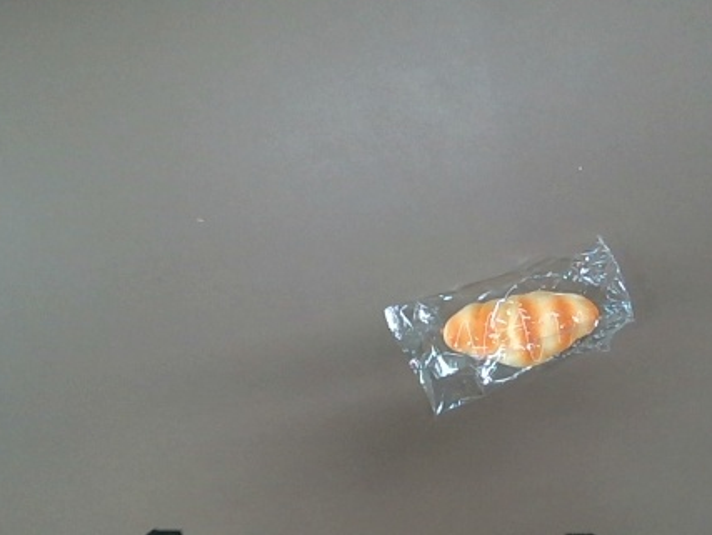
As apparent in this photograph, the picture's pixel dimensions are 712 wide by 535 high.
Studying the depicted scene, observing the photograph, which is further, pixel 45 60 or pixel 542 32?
pixel 45 60

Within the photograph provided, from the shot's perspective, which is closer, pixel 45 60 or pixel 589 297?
pixel 589 297

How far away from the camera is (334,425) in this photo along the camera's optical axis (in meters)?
0.59

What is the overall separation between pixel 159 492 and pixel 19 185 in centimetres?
30.6

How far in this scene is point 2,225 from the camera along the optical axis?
24.08 inches

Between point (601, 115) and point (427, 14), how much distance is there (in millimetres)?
168

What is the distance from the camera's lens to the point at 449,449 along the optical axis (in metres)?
0.58

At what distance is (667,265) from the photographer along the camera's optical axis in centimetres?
54.0

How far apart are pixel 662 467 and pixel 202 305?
443mm

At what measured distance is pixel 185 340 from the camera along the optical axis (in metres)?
0.60

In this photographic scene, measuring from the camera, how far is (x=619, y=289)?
1.786 feet

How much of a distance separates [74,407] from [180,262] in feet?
0.57

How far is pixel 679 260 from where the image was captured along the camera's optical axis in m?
0.54

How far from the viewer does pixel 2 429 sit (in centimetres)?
63.2

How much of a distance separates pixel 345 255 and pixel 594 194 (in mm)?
222

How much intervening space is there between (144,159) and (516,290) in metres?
0.34

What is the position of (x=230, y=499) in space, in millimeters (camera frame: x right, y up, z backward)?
(-117, -219, -611)

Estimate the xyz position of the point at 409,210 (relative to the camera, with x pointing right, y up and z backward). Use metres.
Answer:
(0.047, 0.049, -0.565)

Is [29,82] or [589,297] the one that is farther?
[29,82]

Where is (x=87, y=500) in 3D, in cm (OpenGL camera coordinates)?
(-25.5, -22.3, -62.9)

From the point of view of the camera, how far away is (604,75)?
0.53 metres
